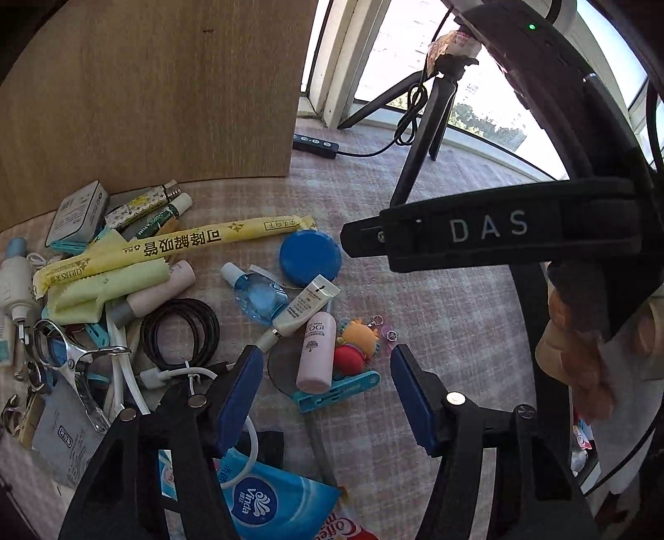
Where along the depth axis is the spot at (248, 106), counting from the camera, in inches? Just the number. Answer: 6.8
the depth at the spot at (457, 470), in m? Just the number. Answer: 0.044
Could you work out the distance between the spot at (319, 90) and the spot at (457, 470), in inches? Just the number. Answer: 14.9
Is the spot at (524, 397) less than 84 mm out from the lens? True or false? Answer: false
